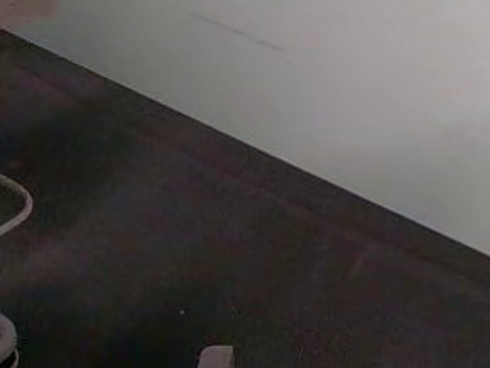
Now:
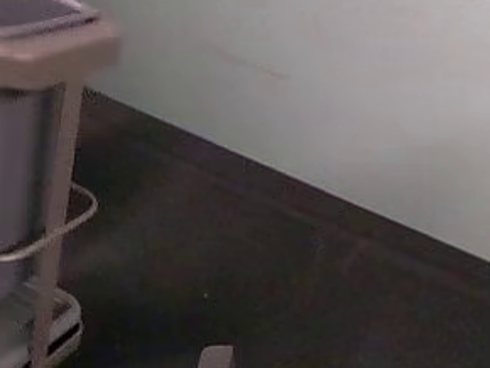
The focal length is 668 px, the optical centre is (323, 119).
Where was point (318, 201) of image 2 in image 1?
[320, 194]
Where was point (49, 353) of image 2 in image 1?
out of view
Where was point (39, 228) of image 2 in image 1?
out of view
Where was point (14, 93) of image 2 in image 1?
out of view
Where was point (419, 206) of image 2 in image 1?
[426, 195]
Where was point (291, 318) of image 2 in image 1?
[287, 342]
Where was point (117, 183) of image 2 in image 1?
[81, 167]
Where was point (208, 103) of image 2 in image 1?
[197, 76]
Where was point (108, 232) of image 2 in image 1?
[66, 229]
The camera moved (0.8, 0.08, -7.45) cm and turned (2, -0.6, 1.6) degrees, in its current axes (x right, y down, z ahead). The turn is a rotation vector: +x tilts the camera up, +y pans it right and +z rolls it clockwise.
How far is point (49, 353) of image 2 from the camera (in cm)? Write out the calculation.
Same point in image 1: out of view, so can't triangulate
Depth ≈ 29.6 cm
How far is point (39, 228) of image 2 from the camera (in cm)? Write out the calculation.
Same point in image 1: out of view, so can't triangulate
Depth ≈ 26.8 cm
